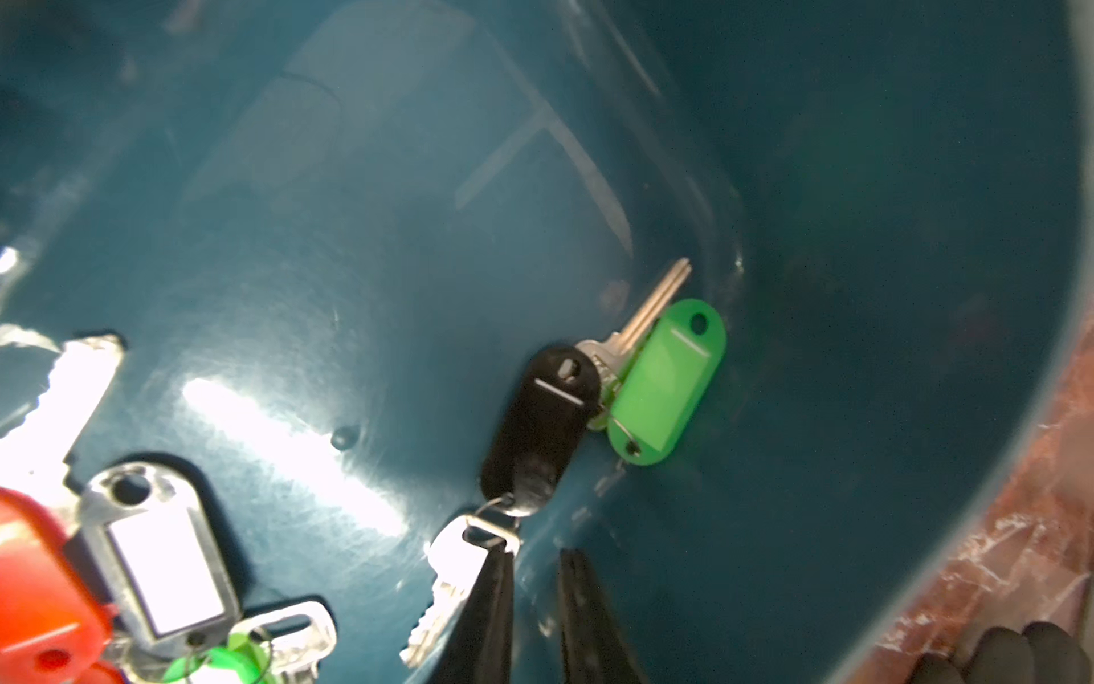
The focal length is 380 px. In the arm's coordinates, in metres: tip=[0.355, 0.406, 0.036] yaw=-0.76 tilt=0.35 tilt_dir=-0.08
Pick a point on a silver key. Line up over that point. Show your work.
Silver key: at (457, 559)
Where the gripper would land: (519, 516)
Offset right in the image ≈ -0.019 m
Offset up in the image ≈ -0.012 m
Image right, in the arm's axes = (cos(yaw), sin(yaw)) = (cos(-0.76), sin(-0.76)) = (0.725, -0.689)
Image up, in the arm's axes = (-sin(yaw), cos(yaw)) = (0.689, 0.725)
Move = offset right * image right + offset up * image up = -0.019 * (0.725, -0.689) + (-0.012) * (0.689, 0.725) = (-0.022, 0.004) m
Goal = tip + move = (0.355, 0.406) + (-0.022, 0.004) = (0.333, 0.410) m
Distance to move = sqrt((-0.022)^2 + 0.004^2) = 0.022 m
Lined up before moving (within 0.02 m)? 0.022 >= 0.02, so no
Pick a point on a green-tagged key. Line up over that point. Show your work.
Green-tagged key: at (681, 354)
Where the gripper would land: (519, 516)
Offset right in the image ≈ 0.048 m
Offset up in the image ≈ 0.043 m
Image right, in the arm's axes = (cos(yaw), sin(yaw)) = (cos(-0.76), sin(-0.76)) = (0.725, -0.689)
Image up, in the arm's axes = (-sin(yaw), cos(yaw)) = (0.689, 0.725)
Move = offset right * image right + offset up * image up = 0.048 * (0.725, -0.689) + 0.043 * (0.689, 0.725) = (0.064, -0.002) m
Goal = tip + move = (0.355, 0.406) + (0.064, -0.002) = (0.419, 0.404) m
Distance to move = sqrt(0.064^2 + (-0.002)^2) = 0.064 m
Lined up before moving (within 0.02 m)? 0.064 >= 0.02, so no
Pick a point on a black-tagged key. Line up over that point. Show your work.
Black-tagged key: at (556, 402)
Where the gripper would land: (519, 516)
Offset right in the image ≈ 0.009 m
Offset up in the image ≈ 0.032 m
Image right, in the arm's axes = (cos(yaw), sin(yaw)) = (cos(-0.76), sin(-0.76)) = (0.725, -0.689)
Image up, in the arm's axes = (-sin(yaw), cos(yaw)) = (0.689, 0.725)
Move = offset right * image right + offset up * image up = 0.009 * (0.725, -0.689) + 0.032 * (0.689, 0.725) = (0.029, 0.017) m
Goal = tip + move = (0.355, 0.406) + (0.029, 0.017) = (0.384, 0.423) m
Distance to move = sqrt(0.029^2 + 0.017^2) = 0.034 m
Lined up before moving (within 0.02 m)? 0.034 >= 0.02, so no
